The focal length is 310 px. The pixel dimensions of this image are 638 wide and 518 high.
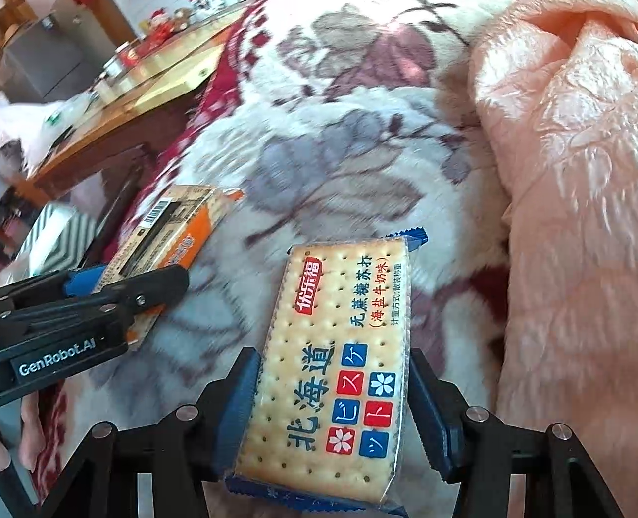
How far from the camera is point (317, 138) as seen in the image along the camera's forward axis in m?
0.218

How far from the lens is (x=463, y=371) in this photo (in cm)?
11.8

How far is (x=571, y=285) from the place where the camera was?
80mm

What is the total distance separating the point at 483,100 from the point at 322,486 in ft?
0.776

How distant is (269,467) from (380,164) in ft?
0.592

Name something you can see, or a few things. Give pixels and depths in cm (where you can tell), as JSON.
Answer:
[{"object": "blue-edged cracker pack", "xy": [339, 370], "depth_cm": 10.4}, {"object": "orange pack", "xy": [171, 240], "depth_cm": 16.7}, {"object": "crumpled peach quilt", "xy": [606, 207]}]

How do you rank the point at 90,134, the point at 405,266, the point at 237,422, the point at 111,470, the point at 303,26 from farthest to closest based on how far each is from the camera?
1. the point at 90,134
2. the point at 303,26
3. the point at 405,266
4. the point at 237,422
5. the point at 111,470

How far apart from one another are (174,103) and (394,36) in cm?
41.7

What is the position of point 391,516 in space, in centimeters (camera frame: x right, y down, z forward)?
(2.9, 10.5, 8.9)

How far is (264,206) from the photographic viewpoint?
194 millimetres

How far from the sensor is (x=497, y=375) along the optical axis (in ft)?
0.370

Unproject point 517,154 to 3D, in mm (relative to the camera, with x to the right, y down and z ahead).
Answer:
(109, -61, 137)

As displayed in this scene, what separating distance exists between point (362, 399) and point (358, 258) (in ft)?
0.201

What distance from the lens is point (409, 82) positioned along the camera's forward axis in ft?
0.833

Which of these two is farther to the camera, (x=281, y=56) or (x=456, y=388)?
(x=281, y=56)

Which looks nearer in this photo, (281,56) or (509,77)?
(509,77)

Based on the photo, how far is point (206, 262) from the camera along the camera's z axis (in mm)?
182

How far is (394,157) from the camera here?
0.637 feet
